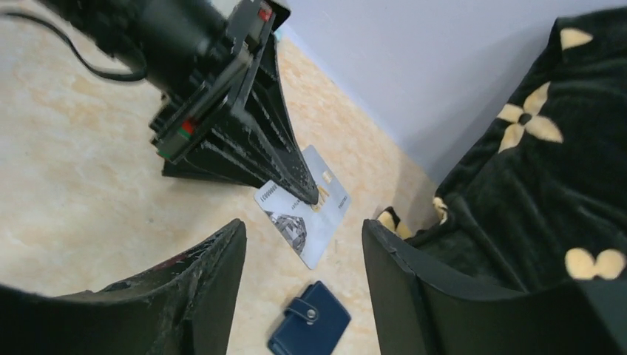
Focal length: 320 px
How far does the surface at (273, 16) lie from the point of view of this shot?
22.1 cm
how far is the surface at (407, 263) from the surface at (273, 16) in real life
19.6 cm
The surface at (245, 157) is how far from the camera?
18.0 cm
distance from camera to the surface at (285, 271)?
43.9 cm
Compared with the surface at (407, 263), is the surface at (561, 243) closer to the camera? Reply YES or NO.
NO
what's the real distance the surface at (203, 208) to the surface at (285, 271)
13.8 cm
